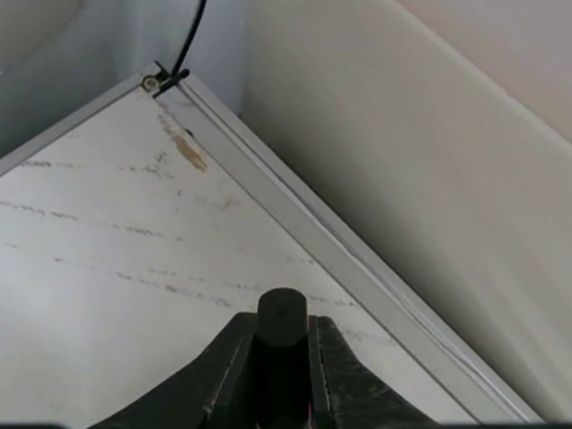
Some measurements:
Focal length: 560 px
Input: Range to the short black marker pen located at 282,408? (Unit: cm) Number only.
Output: 11.9
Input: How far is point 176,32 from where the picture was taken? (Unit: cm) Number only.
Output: 58.8
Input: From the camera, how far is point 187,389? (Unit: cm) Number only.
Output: 9.2
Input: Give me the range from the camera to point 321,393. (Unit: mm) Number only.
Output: 89
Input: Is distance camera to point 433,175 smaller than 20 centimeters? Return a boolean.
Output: false
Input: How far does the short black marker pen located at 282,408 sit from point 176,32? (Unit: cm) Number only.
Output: 53.2
